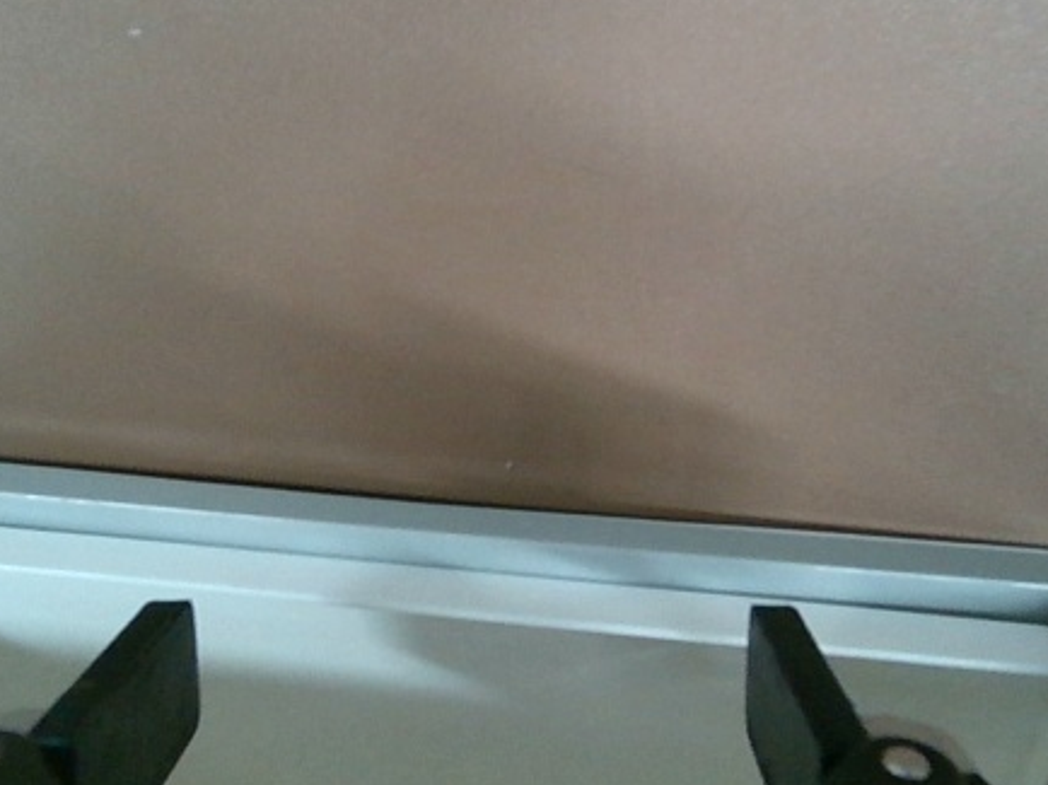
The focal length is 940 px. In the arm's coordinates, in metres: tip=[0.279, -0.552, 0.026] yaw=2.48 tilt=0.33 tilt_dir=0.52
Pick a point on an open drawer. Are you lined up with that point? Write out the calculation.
Open drawer: pixel (476, 547)
Where the gripper would land: (483, 613)
Offset right in the picture ≈ -0.003 m
Offset up in the picture ≈ 0.007 m
Picture right, in the arm's axes = (cos(yaw), sin(yaw)) = (cos(2.48), sin(2.48)) = (-0.789, 0.614)
Picture up, in the arm's axes = (-sin(yaw), cos(yaw)) = (-0.614, -0.789)
Move = offset right × picture right + offset up × picture up = -0.003 × (-0.789, 0.614) + 0.007 × (-0.614, -0.789) = (-0.002, -0.007) m
Target = tip + move = (0.279, -0.552) + (-0.002, -0.007) = (0.277, -0.559) m
Distance to move = √((-0.002)² + (-0.007)²) = 0.007 m
Lined up (within 0.02 m)? 0.007 < 0.02, so yes
